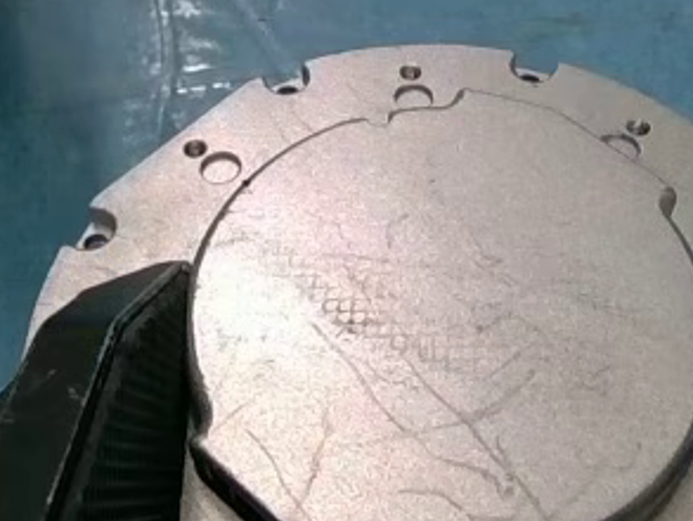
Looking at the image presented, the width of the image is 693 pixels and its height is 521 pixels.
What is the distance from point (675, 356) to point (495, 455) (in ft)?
0.07

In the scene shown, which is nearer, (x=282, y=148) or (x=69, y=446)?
(x=69, y=446)

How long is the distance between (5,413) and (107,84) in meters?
0.11

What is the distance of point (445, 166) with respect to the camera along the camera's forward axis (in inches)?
4.20

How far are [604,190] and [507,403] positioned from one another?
0.03 metres

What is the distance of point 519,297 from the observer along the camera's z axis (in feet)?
0.32

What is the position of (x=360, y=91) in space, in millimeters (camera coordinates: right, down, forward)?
(2, -22, 120)

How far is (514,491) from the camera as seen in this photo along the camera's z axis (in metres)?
0.09

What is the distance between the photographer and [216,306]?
0.10m

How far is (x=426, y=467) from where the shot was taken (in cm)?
8.6

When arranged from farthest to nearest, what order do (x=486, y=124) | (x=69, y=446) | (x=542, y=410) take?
(x=486, y=124)
(x=542, y=410)
(x=69, y=446)

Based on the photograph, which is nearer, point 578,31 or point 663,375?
point 663,375

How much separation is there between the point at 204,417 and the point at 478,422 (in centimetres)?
2.6

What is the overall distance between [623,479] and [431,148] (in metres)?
0.04

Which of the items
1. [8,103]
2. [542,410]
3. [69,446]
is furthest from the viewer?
[8,103]

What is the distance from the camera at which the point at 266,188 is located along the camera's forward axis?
0.347ft

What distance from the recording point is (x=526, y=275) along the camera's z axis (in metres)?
0.10

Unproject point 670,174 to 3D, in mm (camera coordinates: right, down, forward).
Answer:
(39, -10, 113)

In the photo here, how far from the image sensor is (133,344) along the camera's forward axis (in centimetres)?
8.1

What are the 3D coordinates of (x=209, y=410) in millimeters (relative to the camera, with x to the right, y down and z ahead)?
(-13, 14, 90)

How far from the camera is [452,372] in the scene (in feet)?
0.30

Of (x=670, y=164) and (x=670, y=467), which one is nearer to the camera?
(x=670, y=467)
